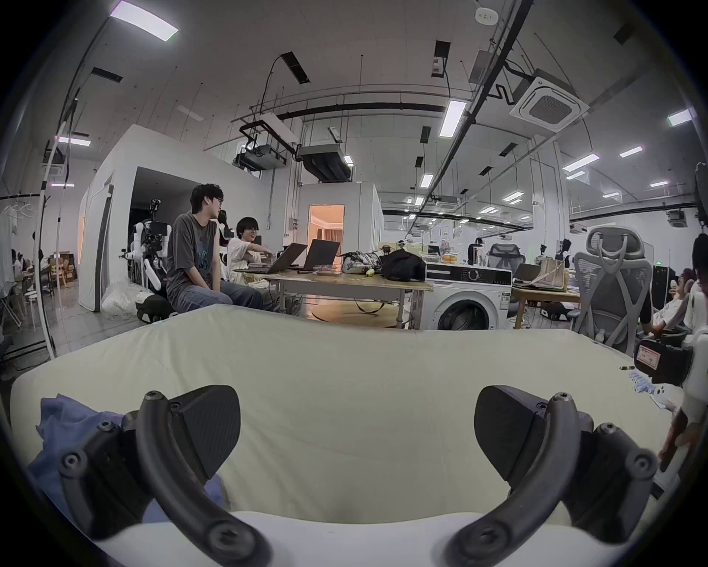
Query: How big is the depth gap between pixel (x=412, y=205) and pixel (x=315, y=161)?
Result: 3.29 m
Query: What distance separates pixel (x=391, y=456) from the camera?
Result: 0.24 m
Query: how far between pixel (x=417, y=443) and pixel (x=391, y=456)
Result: 0.05 m
